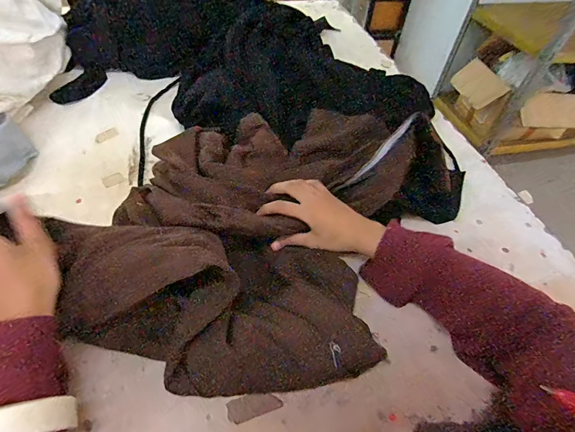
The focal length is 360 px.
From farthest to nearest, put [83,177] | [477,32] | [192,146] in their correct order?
[477,32] → [83,177] → [192,146]

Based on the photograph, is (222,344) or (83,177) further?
(83,177)

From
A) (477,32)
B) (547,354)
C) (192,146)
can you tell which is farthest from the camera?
(477,32)

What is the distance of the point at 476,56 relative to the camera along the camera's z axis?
161.5 centimetres

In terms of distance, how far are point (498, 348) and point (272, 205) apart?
1.037ft

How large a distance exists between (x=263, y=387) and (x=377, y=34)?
2.294m

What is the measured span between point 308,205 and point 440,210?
0.219 m

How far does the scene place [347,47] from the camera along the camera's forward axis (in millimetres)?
965

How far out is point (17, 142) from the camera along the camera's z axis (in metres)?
0.570

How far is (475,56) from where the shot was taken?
63.88 inches

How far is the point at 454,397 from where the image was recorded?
0.390 m

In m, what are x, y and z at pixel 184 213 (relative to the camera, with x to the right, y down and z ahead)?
(-0.122, -0.003, 0.427)

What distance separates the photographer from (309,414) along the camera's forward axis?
373mm

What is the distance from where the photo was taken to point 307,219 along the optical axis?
48.2 centimetres

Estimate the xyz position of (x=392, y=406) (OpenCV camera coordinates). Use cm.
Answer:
(11.3, 20.4, 38.4)

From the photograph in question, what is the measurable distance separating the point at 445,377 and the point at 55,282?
1.385 ft

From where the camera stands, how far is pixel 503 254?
20.65 inches

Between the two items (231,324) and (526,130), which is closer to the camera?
(231,324)

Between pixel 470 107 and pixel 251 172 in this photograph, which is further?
pixel 470 107

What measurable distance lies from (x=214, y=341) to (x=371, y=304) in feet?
0.650

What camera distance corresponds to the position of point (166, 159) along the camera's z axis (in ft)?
1.516

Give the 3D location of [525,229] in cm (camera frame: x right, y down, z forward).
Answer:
(36.7, 2.0, 55.1)

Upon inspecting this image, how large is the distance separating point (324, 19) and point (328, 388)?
94.7 centimetres
